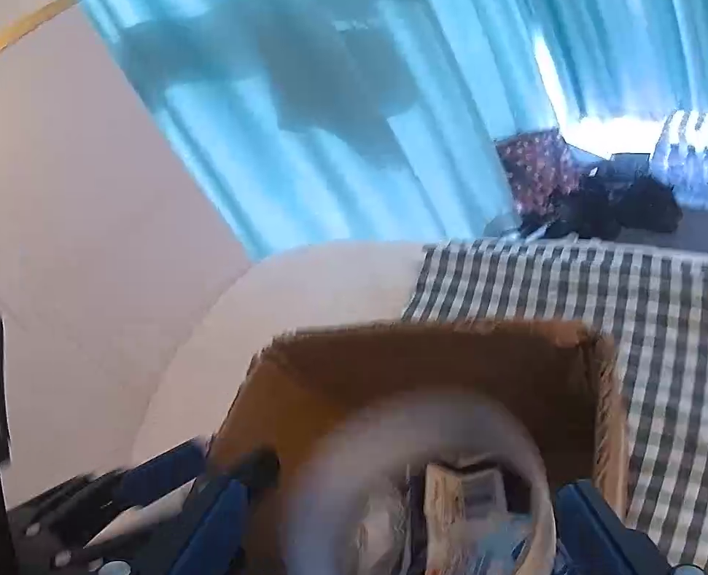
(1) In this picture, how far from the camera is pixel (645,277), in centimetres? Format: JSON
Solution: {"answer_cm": 31.0}
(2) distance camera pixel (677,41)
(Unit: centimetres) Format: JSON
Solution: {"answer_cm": 122.2}
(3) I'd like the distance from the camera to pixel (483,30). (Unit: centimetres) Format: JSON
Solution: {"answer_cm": 134.5}
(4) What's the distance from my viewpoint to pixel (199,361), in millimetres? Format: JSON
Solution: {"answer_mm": 594}
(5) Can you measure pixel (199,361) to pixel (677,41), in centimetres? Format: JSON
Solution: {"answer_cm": 191.0}
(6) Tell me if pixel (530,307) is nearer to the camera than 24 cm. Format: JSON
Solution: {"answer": false}
